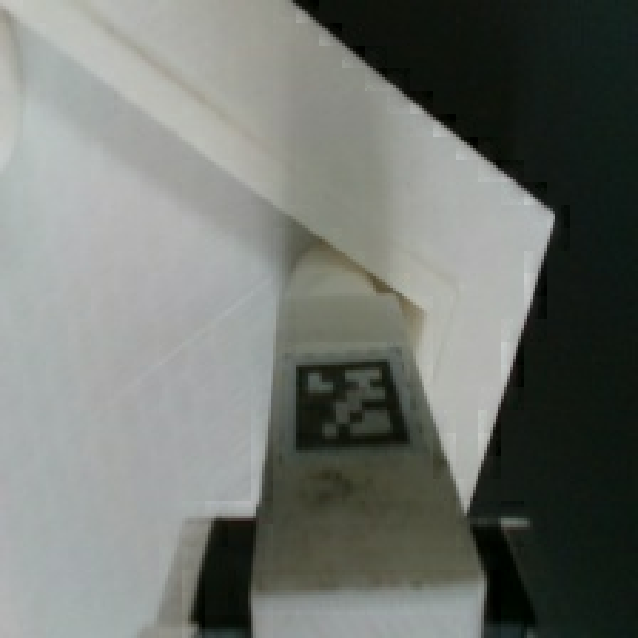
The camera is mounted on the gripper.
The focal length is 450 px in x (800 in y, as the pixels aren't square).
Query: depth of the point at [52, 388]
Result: 14.7 cm.
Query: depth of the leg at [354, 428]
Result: 7.2 cm.
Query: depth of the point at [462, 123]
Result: 14.3 cm.
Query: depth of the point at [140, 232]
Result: 14.0 cm.
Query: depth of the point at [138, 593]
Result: 16.2 cm.
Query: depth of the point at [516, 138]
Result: 14.5 cm.
